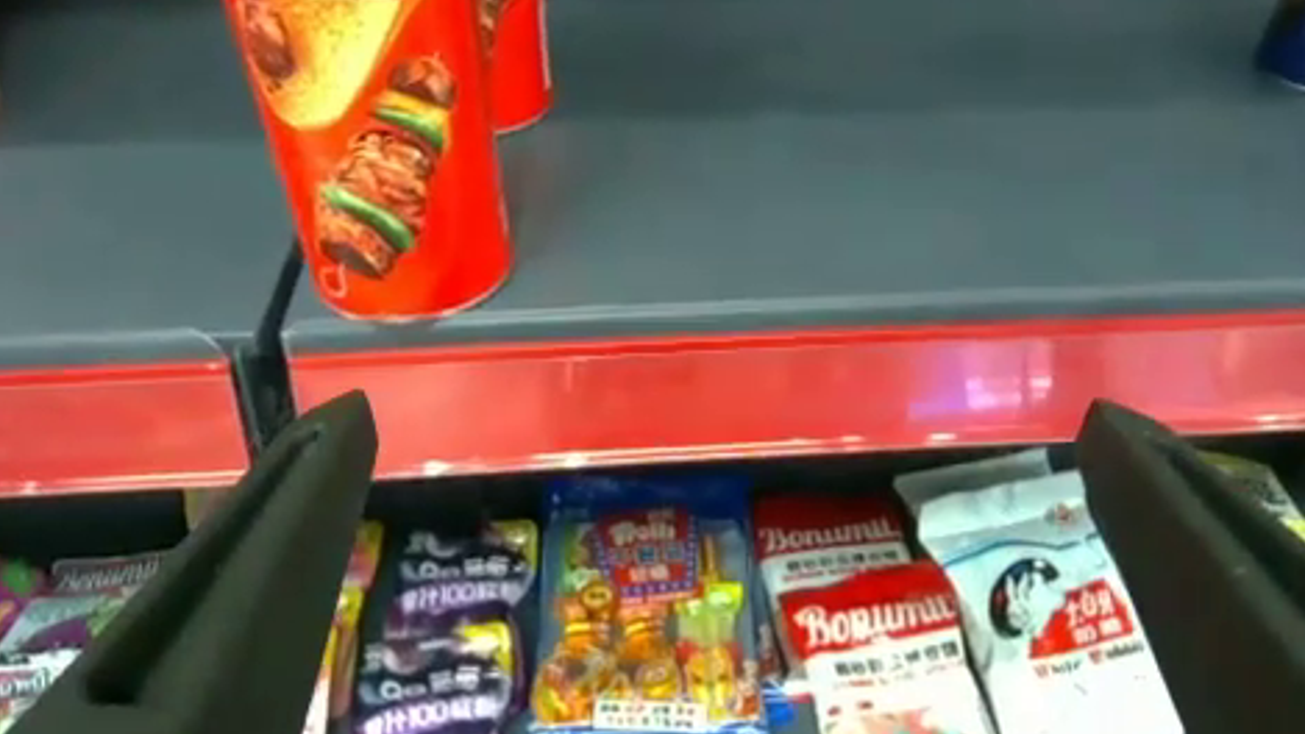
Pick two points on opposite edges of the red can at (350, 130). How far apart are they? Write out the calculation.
Actual size ≈ 6.0 cm
Opposite edges: (270, 144), (487, 107)
Size in the image = √((487 - 270)² + (144 - 107)²) = 220 px
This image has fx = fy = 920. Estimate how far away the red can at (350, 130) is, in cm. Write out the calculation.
Depth = focal length · actual size / size in the image = 920 · 6.0 / 220 = 25.1 cm
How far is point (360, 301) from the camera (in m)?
0.279
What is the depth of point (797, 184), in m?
0.342
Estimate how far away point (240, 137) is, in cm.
36.9
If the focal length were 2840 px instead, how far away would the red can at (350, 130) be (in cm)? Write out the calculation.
Depth = focal length · actual size / size in the image = 2840 · 6.0 / 220 = 77.5 cm
